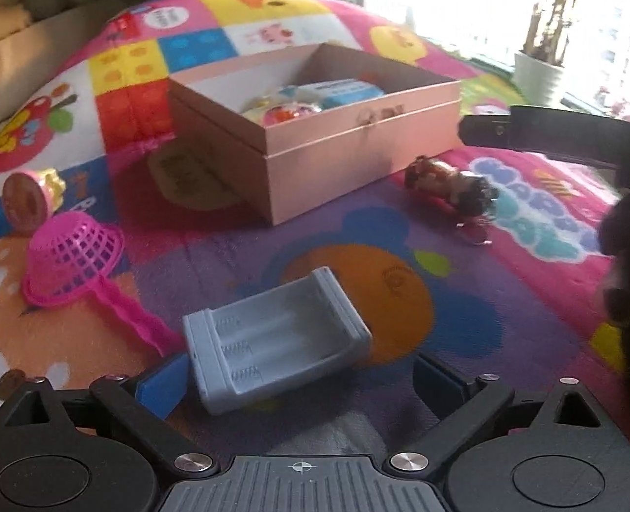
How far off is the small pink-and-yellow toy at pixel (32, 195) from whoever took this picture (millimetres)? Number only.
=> 221
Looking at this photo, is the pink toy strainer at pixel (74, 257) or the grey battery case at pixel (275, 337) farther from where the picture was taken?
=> pink toy strainer
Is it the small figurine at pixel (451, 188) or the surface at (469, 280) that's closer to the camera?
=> surface at (469, 280)
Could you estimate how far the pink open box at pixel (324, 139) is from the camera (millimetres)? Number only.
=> 219
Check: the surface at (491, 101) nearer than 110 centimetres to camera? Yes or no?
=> yes
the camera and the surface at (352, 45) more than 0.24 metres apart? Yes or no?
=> yes
